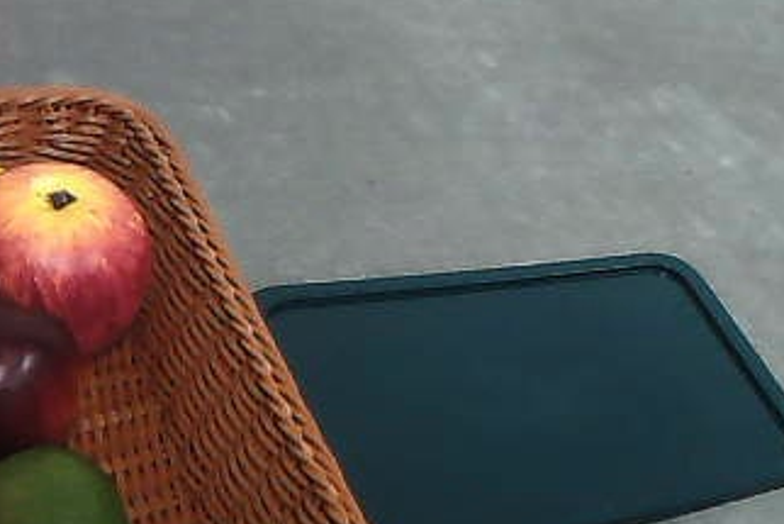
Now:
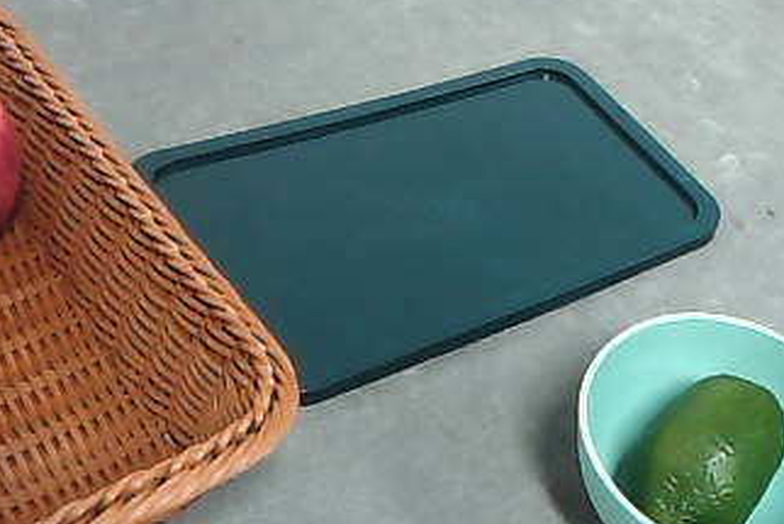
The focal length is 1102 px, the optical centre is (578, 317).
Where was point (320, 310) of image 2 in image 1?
[406, 486]
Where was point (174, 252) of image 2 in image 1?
[286, 414]
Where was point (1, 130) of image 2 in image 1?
[140, 253]
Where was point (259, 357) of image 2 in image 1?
out of view
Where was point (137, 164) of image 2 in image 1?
[260, 304]
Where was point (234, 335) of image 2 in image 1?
[331, 518]
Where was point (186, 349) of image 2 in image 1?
[275, 518]
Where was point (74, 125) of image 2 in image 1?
[211, 260]
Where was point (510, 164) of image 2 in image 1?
[614, 359]
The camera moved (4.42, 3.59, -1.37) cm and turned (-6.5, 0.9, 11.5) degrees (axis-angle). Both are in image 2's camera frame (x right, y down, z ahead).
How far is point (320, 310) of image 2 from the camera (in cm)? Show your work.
In image 1: (406, 486)
Lens distortion: small
Without the rotation = (406, 486) rotated by (6.5, -0.9, -11.5) degrees = (415, 393)
Shift in x = 415 − 320 = 95 px
Pixels from centre = 415 − 578 = -163 px
Depth = (focal length × move right − pixels from centre × move ahead) ÷ shift = (1102 × 4.42 − (-163) × (-1.37)) ÷ 95 = (4870.84 − 223.31) ÷ 95 = 4647.53 ÷ 95 = 48.9 cm
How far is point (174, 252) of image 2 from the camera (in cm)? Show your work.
In image 1: (286, 414)
Lens distortion: small
Without the rotation = (286, 414) rotated by (6.5, -0.9, -11.5) degrees = (282, 348)
Shift in x = 282 − 174 = 108 px
Pixels from centre = 282 − 578 = -296 px
Depth = (focal length × move right − pixels from centre × move ahead) ÷ shift = (1102 × 4.42 − (-296) × (-1.37)) ÷ 108 = (4870.84 − 405.52) ÷ 108 = 4465.32 ÷ 108 = 41.3 cm
